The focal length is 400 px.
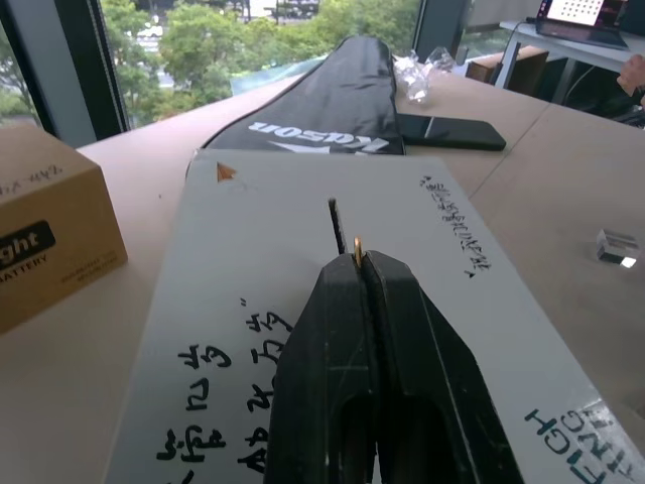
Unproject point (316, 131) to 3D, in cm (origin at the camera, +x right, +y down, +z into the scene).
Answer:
(-0.6, -11.6, 42.8)

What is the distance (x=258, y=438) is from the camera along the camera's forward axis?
8.5cm

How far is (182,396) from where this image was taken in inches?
3.54

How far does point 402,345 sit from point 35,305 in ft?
0.835

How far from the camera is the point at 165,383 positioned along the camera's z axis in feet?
0.301

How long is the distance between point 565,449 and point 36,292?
26.9 cm

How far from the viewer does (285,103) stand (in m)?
0.484

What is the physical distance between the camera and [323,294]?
0.255 ft

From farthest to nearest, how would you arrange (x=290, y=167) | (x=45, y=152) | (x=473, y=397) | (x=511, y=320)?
1. (x=45, y=152)
2. (x=290, y=167)
3. (x=511, y=320)
4. (x=473, y=397)

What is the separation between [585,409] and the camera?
103 mm

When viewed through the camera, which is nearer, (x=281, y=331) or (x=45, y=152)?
(x=281, y=331)

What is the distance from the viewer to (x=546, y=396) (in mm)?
104

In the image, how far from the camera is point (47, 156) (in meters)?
0.246

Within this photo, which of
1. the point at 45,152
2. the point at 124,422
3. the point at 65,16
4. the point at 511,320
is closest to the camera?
the point at 124,422

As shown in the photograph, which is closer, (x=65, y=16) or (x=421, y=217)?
(x=421, y=217)

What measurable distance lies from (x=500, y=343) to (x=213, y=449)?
0.082m

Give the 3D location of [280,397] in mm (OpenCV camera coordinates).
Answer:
(-6, 25, 61)

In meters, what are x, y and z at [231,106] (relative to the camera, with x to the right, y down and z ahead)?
(-0.118, -0.172, 0.513)

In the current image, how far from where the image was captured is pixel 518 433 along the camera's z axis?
0.313 feet

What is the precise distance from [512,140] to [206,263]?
1.573ft

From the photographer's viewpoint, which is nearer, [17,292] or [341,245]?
[341,245]

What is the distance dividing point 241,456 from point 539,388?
0.259 ft

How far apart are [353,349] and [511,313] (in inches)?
3.23
